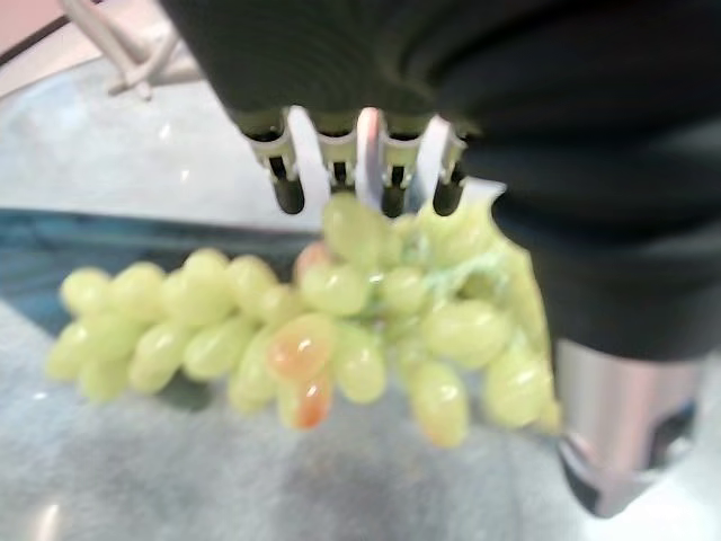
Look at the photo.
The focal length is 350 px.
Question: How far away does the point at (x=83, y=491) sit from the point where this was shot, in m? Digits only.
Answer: 0.482

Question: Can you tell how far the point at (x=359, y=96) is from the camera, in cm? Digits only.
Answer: 7.7

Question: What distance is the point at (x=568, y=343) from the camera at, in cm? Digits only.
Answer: 6.3

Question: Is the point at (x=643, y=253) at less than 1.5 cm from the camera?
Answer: no

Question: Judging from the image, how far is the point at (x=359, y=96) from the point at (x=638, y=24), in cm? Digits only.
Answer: 5.3

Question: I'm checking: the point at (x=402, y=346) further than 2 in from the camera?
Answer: yes

